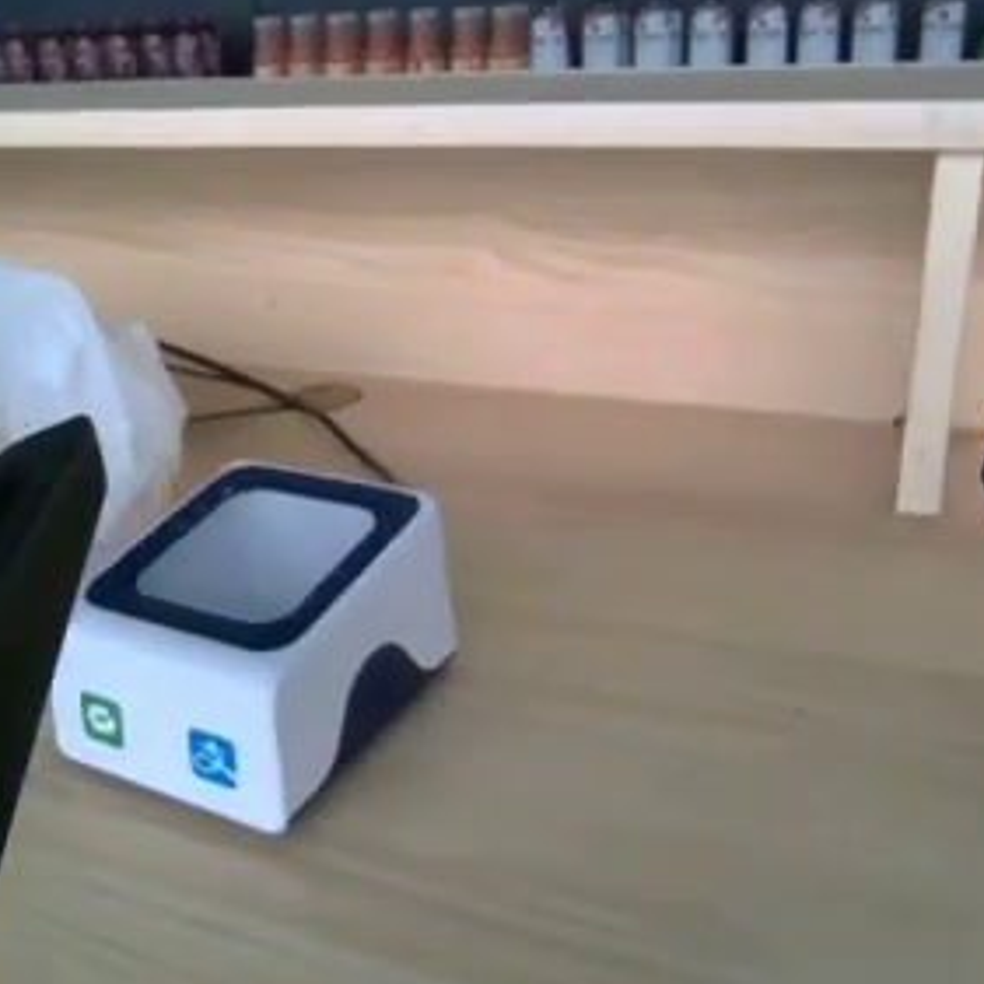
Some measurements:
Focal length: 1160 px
If the camera pans right, does the scanner leave the frame later or earlier than whatever is at the centre right now?
Earlier.
Is the claim 'the scanner is not on the left side of the photo' correct?
No.
